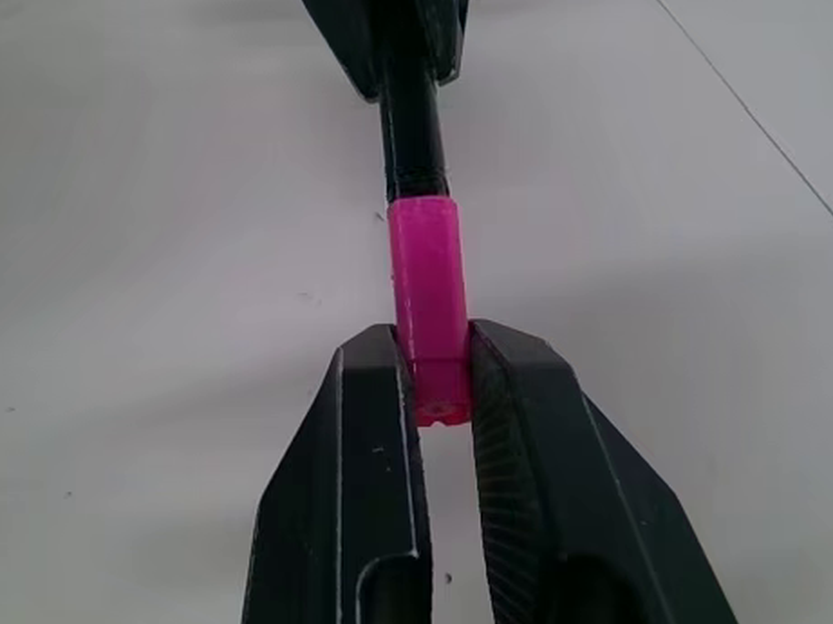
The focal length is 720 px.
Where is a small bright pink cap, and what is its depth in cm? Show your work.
Location: (423, 288)
Endpoints: (421, 196), (441, 423)
Size in the image = sqrt((441 - 421)^2 + (423 - 196)^2) = 228 px
Actual size: about 3.2 cm
Depth = focal length * actual size / size in the image = 720 * 3.2 / 228 = 10.1 cm
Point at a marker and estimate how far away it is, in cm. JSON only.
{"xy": [409, 152], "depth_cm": 10.6}
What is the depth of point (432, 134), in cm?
10.7
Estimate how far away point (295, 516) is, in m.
0.064
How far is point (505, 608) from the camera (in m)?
0.074
